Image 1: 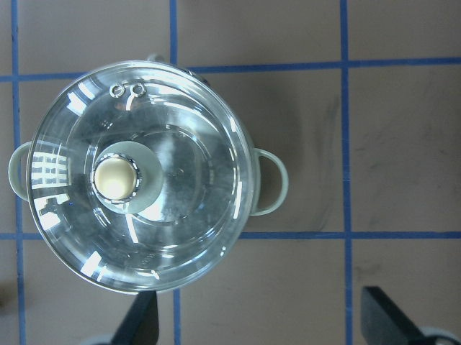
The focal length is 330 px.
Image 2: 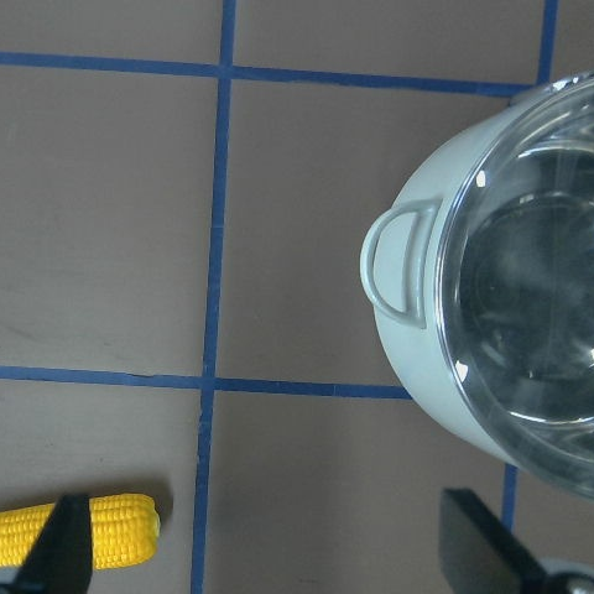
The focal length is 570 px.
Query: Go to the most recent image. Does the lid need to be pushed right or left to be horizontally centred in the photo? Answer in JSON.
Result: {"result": "left"}
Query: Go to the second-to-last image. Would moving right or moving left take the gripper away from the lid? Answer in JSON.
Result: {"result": "right"}
